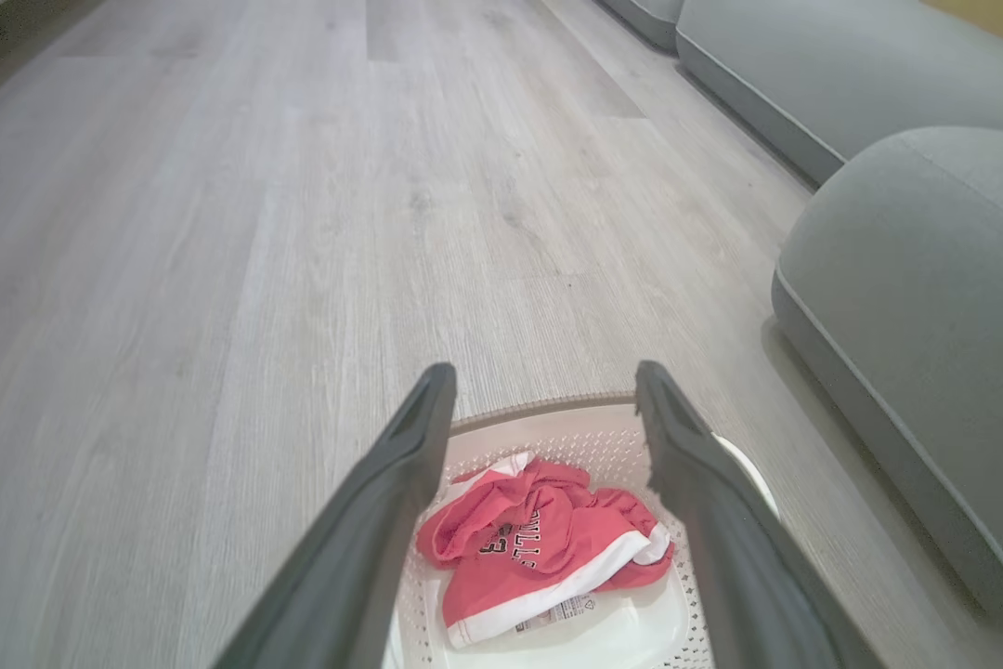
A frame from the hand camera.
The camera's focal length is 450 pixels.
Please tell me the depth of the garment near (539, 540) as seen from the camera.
around 42 cm
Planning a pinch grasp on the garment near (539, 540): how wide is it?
around 13 cm
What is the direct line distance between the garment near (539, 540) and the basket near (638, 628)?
around 14 cm
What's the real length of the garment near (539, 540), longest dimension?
around 21 cm
